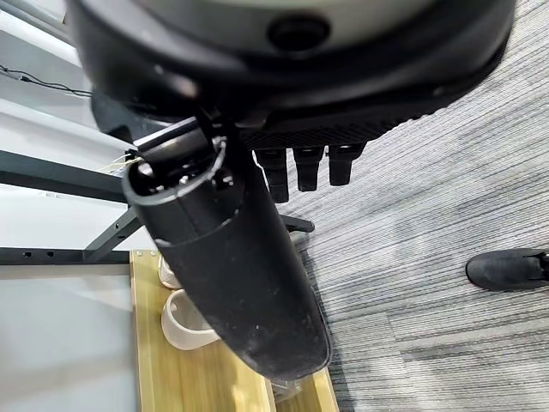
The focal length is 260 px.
Query: Say how much deeper the spot at pixel (405, 371) sits than the spot at pixel (526, 315). In centimetres, please. Round it. Return JSON.
Result: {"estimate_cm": 10}
Query: From the camera's point of view, is the spot at pixel (489, 245) or the spot at pixel (429, 99) farther away? Return JSON.
Result: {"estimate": "spot at pixel (489, 245)"}
Query: Give the depth of the spot at pixel (494, 394) relative to the camera. In centimetres, please. Round it. Return JSON.
Result: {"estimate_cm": 44}
Query: camera to the spot at pixel (486, 365) distance pls
In centimetres, please. Round it. Return JSON.
Result: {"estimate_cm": 46}
Query: Distance of the spot at pixel (489, 310) from the lens? In centimetres, please. Round it. Return JSON.
Result: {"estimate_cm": 46}
